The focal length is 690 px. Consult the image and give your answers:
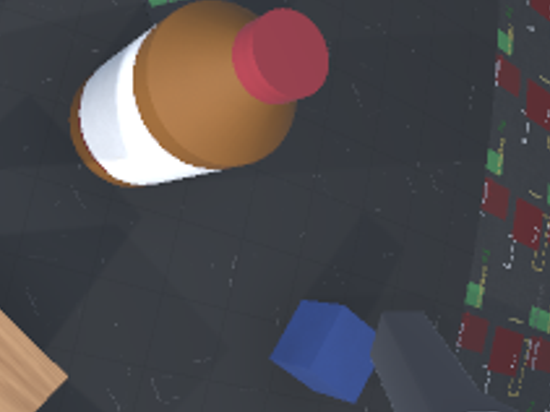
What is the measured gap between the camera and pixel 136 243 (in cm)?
34.0

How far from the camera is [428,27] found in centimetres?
46.7

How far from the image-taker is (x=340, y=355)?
359mm

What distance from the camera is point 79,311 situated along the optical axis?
32.2 cm

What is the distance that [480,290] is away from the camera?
1467 millimetres

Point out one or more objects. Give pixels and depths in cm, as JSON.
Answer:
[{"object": "bottle", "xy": [196, 95], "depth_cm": 23.4}, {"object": "cube", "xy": [327, 350], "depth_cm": 35.4}]

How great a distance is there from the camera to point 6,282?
0.994ft
